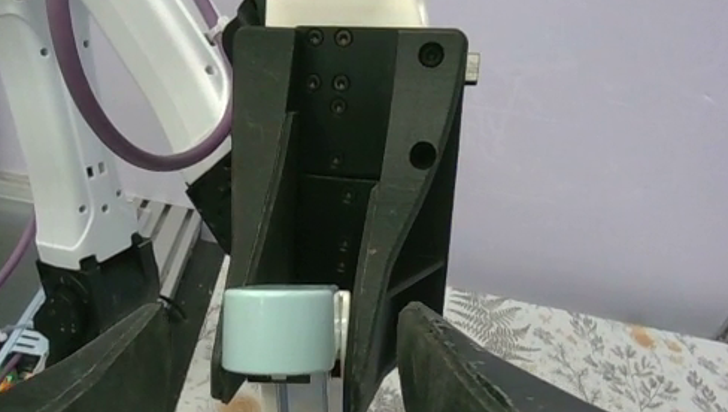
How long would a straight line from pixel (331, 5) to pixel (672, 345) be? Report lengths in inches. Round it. Roughly 29 inches.
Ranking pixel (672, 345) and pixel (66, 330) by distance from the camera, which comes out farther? Pixel (672, 345).
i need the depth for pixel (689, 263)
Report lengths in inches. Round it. About 34 inches.
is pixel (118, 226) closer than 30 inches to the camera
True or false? true
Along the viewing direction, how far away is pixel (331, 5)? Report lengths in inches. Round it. Looks like 9 inches.
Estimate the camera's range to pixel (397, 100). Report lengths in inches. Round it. It's about 8 inches away.
